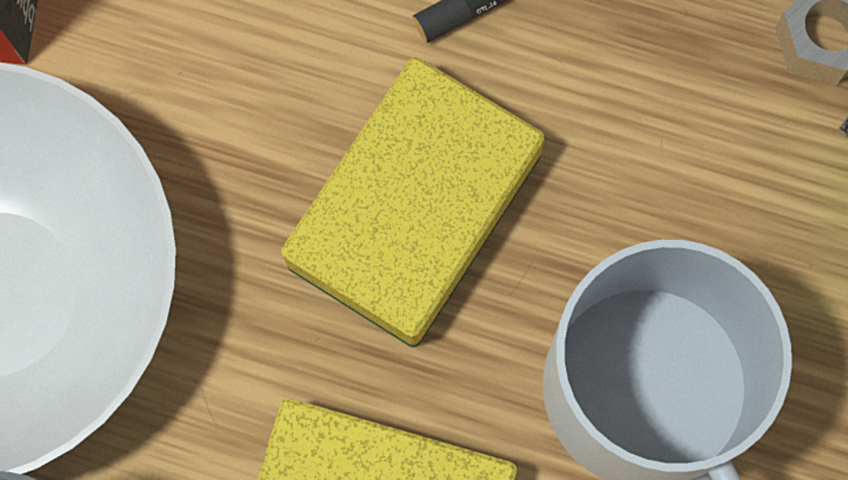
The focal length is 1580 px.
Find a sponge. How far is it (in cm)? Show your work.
Location: (413, 201)
Endpoints: (345, 305), (480, 95)
Size in pixels = √((480 − 345)² + (305 − 95)²) = 250 px
Physical size ≈ 10.8 cm
Distance from the camera = focal length × physical size ÷ size in pixels = 1580 × 10.8 ÷ 250 = 68.3 cm
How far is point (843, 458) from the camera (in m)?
0.68
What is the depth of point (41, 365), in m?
0.69
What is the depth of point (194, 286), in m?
0.70
